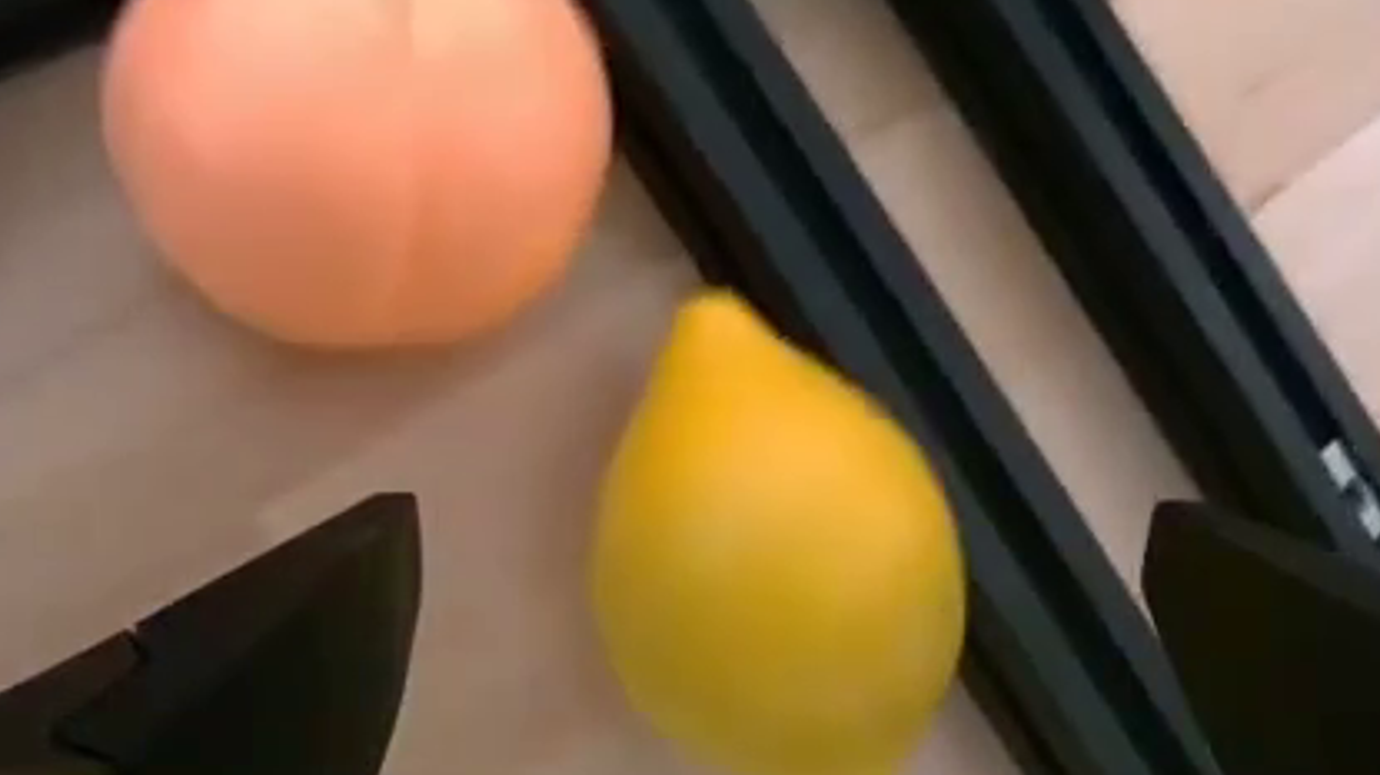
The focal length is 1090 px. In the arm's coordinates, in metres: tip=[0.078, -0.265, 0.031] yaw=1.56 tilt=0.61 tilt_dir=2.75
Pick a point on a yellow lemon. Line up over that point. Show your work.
Yellow lemon: pixel (779, 570)
Going straight down, the gripper lands at: (743, 549)
Error right in the image ≈ 0.003 m
Error up in the image ≈ -0.002 m
Image right, in the arm's axes = (cos(yaw), sin(yaw)) = (cos(1.56), sin(1.56)) = (0.011, 1.000)
Image up, in the arm's axes = (-sin(yaw), cos(yaw)) = (-1.000, 0.011)
Move = error right * image right + error up * image up = 0.003 * (0.011, 1.000) + (-0.002) * (-1.000, 0.011) = (0.002, 0.003) m
Target = tip + move = (0.078, -0.265) + (0.002, 0.003) = (0.080, -0.262) m
Distance to move = sqrt(0.002^2 + 0.003^2) = 0.004 m
Already lined up (within 0.02 m)? 0.004 < 0.02, so yes
